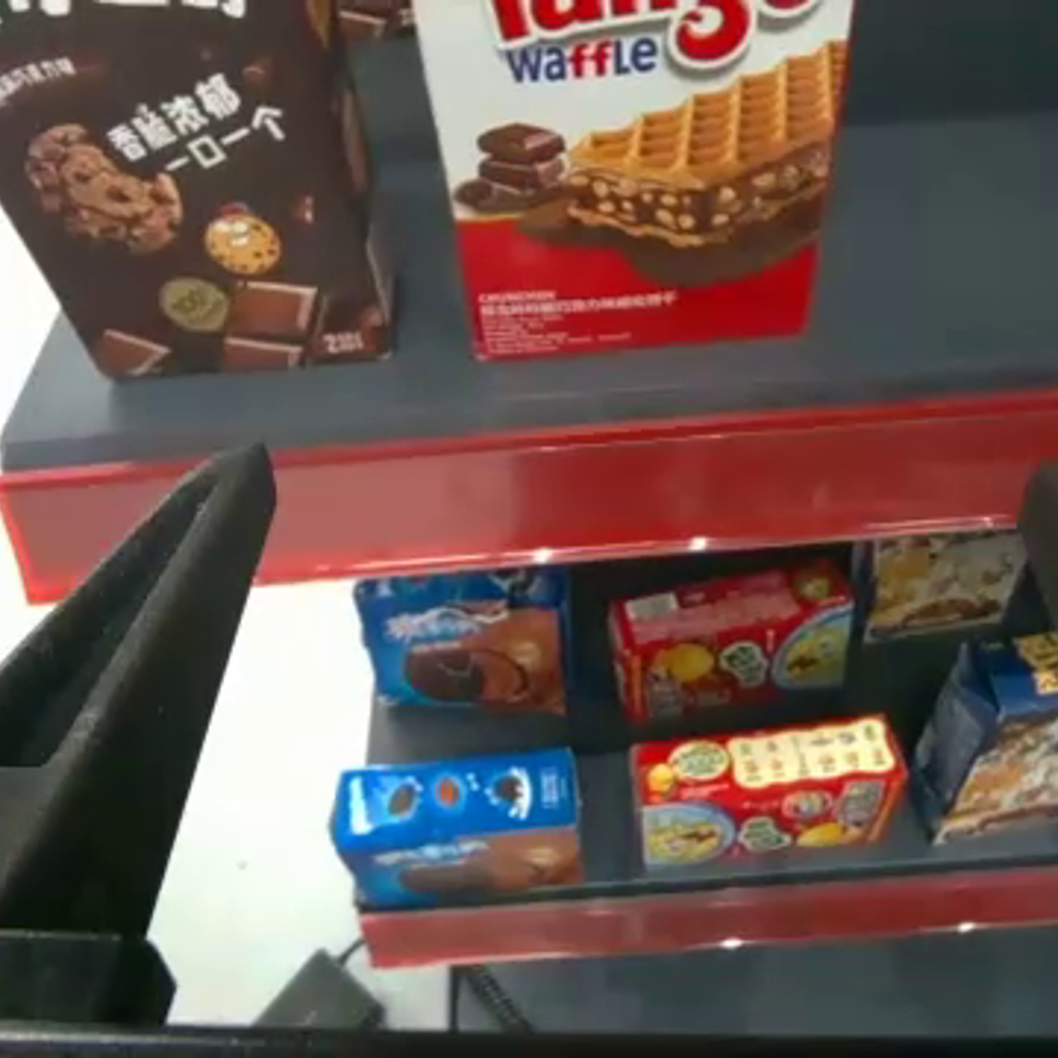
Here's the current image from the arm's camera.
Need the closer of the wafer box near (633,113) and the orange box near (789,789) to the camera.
The wafer box.

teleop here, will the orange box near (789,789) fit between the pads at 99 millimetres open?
Yes.

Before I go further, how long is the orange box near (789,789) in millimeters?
Around 147 millimetres, longest side.

